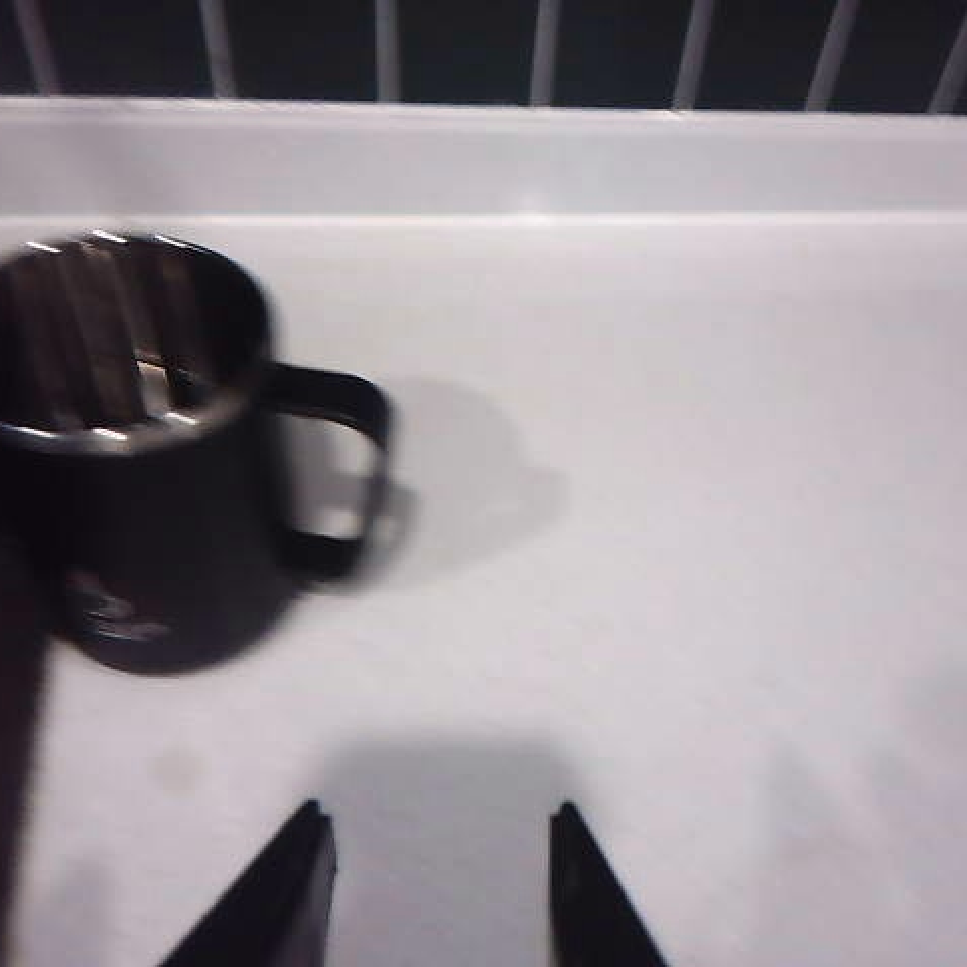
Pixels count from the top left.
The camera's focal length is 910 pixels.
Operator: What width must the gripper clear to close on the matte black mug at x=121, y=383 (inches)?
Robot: That'd be about 3 inches.
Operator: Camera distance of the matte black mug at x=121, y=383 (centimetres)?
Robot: It's about 29 centimetres away.
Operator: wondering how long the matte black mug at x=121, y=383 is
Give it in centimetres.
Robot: I make the matte black mug at x=121, y=383 about 13 centimetres.
